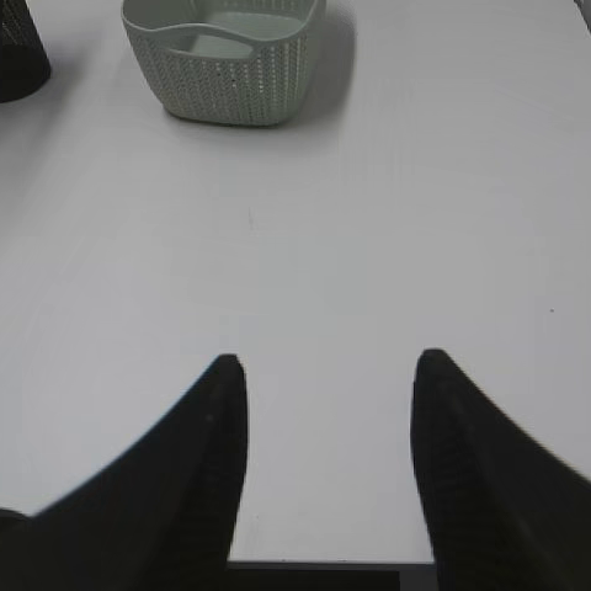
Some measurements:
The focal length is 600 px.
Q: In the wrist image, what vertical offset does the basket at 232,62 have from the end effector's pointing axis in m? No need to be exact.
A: up: 0.03 m
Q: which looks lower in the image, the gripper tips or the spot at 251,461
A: the spot at 251,461
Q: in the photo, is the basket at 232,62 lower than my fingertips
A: no
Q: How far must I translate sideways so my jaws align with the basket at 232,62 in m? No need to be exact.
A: left: 0.07 m
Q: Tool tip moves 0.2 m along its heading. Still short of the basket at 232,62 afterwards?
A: yes
